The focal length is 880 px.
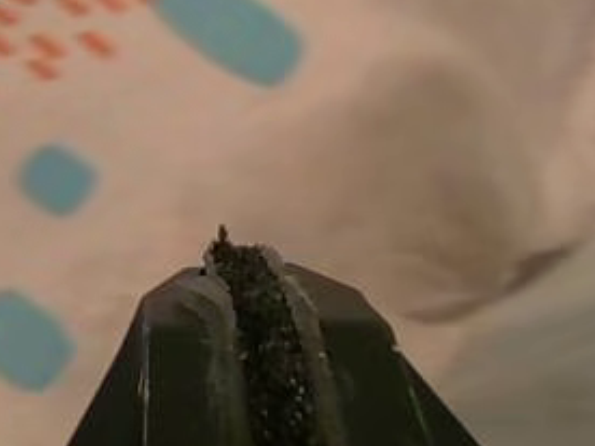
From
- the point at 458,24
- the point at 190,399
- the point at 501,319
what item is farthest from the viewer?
the point at 501,319

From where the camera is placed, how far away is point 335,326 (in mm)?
83

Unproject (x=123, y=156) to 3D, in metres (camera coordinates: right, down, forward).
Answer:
(-0.038, -0.015, 0.189)

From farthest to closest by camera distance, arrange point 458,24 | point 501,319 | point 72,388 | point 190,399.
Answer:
point 501,319
point 458,24
point 72,388
point 190,399

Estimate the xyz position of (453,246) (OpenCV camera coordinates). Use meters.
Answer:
(0.044, 0.007, 0.264)

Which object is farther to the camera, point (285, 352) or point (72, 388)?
point (72, 388)

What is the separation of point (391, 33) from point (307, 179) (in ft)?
0.147

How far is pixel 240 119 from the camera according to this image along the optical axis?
0.199 metres

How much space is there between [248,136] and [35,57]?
5.2 centimetres

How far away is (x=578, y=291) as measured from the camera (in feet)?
1.104

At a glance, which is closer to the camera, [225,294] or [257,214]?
[225,294]

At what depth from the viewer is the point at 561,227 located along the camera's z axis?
31.6cm

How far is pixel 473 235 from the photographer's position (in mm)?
268

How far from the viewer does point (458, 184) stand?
250mm

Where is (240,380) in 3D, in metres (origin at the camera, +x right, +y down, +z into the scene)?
(-0.005, 0.014, 0.077)

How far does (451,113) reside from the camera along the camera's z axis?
9.35 inches

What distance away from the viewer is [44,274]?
17.8 cm

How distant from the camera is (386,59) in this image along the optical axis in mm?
220

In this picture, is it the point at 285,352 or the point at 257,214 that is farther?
the point at 257,214

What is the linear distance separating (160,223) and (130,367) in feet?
0.358

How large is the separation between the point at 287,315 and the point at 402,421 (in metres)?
0.015
